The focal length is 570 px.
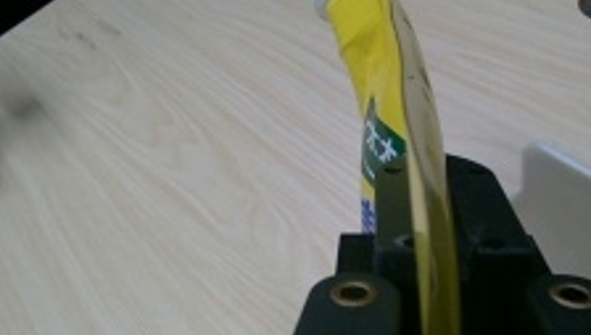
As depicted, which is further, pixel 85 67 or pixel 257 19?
pixel 85 67

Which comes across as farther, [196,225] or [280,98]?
[280,98]

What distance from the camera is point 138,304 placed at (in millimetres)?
354

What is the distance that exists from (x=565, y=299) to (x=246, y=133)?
1.164 ft

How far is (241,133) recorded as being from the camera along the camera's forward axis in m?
0.416

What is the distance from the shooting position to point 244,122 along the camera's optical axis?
0.422 metres

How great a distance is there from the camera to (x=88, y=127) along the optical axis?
0.498 metres

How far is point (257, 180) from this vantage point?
380 mm

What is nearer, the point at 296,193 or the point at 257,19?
the point at 296,193

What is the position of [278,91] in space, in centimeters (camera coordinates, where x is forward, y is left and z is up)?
(43.1, 1.1, 5.7)

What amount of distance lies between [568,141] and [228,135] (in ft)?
0.759

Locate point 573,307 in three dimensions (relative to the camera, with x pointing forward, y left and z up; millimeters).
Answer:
(65, -33, -17)

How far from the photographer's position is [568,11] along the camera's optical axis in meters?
0.365

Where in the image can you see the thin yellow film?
(394,106)

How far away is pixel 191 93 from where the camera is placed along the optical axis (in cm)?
47.1

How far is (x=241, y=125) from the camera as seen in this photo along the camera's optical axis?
16.60 inches

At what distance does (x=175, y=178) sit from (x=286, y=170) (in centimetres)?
8.7

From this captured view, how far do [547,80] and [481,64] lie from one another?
0.153ft
